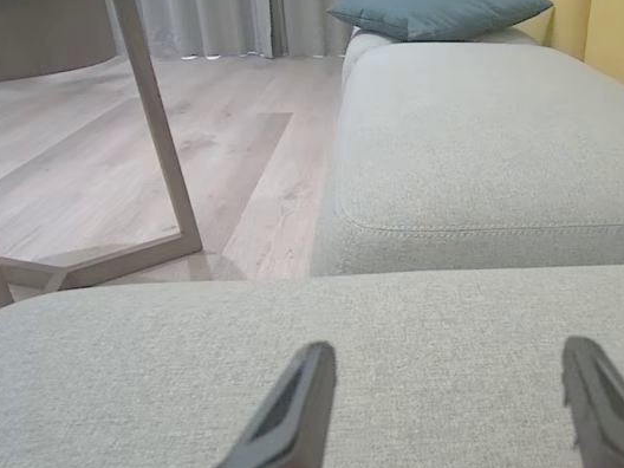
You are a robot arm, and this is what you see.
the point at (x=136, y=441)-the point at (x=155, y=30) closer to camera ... the point at (x=136, y=441)
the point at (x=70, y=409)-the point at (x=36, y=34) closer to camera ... the point at (x=70, y=409)
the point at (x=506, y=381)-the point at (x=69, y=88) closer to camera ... the point at (x=506, y=381)
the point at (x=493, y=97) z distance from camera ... 87.2 centimeters
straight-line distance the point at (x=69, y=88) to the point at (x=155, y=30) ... 88.2 centimeters
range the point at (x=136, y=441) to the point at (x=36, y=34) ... 77.8 centimeters
